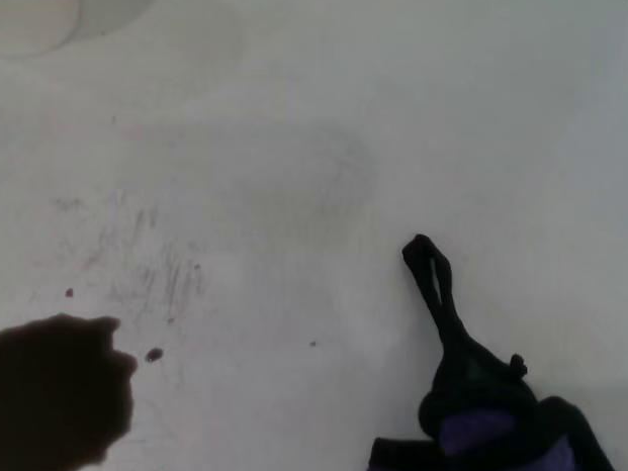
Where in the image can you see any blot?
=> (53,394)
